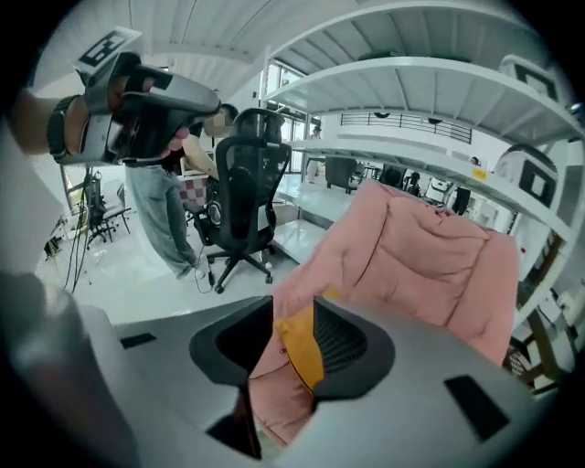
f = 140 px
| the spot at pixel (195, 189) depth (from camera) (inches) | 40.2 |
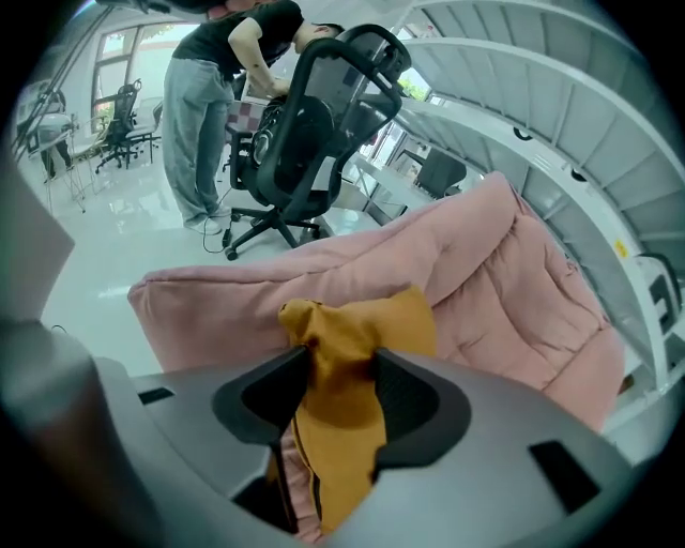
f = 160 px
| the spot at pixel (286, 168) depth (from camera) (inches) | 21.4 |
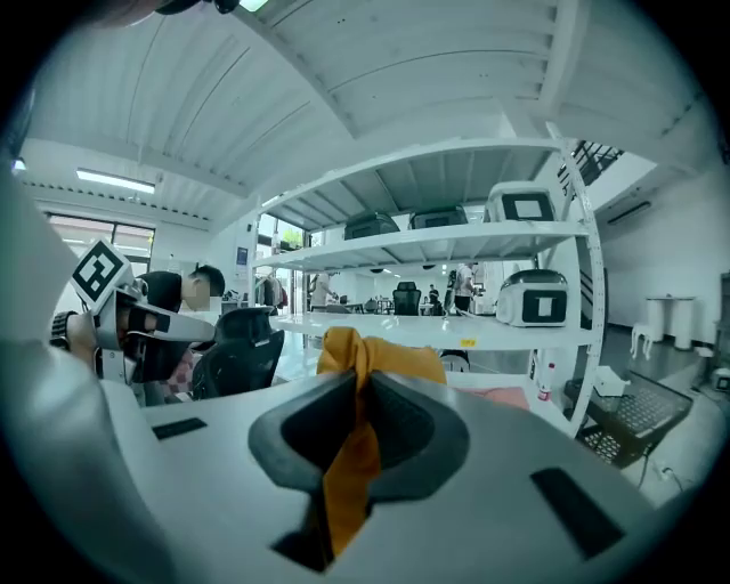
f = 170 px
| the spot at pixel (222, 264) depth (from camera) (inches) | 140.7 |
